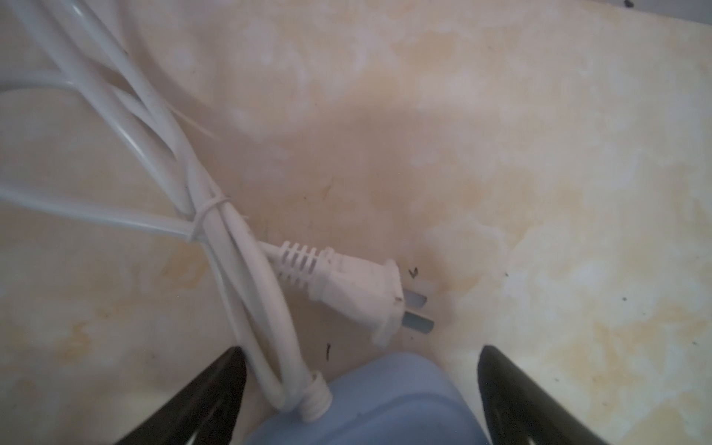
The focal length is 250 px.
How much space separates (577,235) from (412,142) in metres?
0.09

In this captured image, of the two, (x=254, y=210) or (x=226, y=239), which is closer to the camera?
(x=226, y=239)

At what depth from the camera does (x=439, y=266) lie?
107 mm

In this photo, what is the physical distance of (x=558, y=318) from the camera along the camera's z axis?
0.11m

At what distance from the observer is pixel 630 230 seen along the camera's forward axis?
0.383 ft

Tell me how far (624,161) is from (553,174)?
0.04m

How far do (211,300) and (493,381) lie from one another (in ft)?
0.34

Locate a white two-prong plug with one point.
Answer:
(354, 288)

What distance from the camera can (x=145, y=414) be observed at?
9.4 centimetres

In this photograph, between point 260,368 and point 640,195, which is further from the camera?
point 640,195

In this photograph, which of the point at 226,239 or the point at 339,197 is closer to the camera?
the point at 226,239

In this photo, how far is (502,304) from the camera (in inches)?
4.30

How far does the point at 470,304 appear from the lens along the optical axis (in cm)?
10.8

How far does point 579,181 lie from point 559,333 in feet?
0.21

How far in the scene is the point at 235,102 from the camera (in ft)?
0.33

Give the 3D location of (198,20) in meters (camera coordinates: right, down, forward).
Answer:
(-0.066, -0.075, 0.100)

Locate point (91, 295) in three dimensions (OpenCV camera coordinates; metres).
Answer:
(-0.101, 0.026, 0.093)

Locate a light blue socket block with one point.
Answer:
[385,404]

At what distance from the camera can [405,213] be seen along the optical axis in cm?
10.6
